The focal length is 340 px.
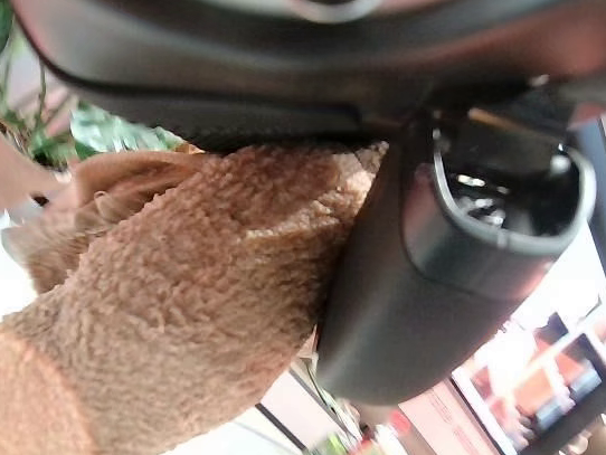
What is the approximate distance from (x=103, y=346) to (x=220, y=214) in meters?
0.043

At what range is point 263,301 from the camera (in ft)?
0.265

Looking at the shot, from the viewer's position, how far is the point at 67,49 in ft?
0.172

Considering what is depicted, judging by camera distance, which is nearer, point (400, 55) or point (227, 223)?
point (400, 55)

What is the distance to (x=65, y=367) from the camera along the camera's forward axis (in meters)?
0.081

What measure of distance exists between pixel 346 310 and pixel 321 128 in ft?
0.131

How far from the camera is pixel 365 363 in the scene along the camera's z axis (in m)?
0.077

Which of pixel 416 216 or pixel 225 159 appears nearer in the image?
pixel 416 216

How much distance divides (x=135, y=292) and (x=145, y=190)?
0.033m

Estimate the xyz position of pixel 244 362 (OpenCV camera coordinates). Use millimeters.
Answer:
(-15, 35, 87)

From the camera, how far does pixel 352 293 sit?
74mm

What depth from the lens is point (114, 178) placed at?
10.4cm

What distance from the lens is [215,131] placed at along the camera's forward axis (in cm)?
7.2

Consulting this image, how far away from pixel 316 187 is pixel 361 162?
12 mm

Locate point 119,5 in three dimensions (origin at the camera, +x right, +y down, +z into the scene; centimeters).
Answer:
(-2.3, -2.8, 4.4)

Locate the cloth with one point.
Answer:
(178, 294)

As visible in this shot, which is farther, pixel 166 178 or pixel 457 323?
pixel 166 178

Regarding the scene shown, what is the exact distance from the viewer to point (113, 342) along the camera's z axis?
0.261 feet
